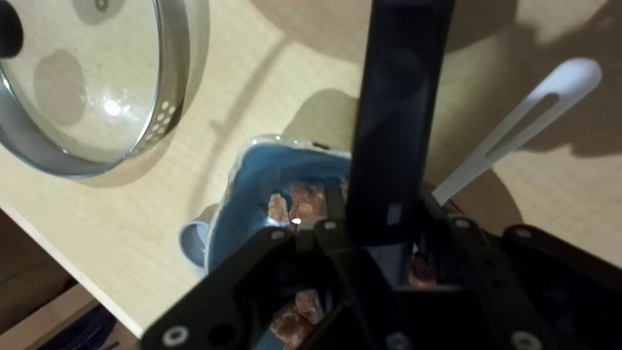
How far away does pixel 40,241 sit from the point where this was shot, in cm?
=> 36 cm
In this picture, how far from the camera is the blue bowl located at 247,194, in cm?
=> 23 cm
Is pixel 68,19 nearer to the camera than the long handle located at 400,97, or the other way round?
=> the long handle located at 400,97
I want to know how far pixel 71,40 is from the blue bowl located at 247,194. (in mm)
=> 186 mm
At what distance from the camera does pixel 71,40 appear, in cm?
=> 27 cm
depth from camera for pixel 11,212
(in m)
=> 0.36 m
